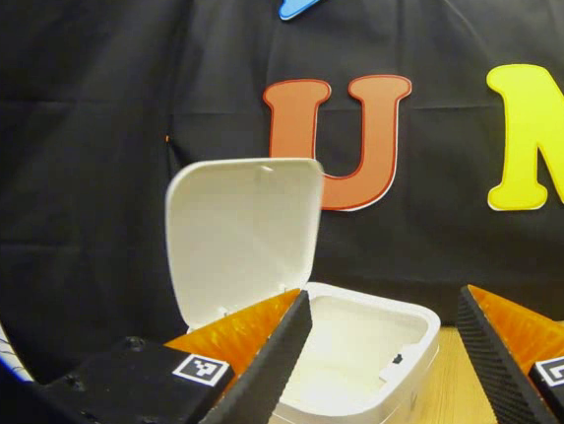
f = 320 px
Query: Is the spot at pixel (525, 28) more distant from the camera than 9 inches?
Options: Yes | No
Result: Yes
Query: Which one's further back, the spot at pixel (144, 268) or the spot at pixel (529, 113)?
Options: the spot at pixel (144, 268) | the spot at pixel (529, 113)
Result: the spot at pixel (144, 268)
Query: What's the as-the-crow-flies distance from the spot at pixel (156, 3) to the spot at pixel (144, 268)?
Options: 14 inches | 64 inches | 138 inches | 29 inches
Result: 29 inches
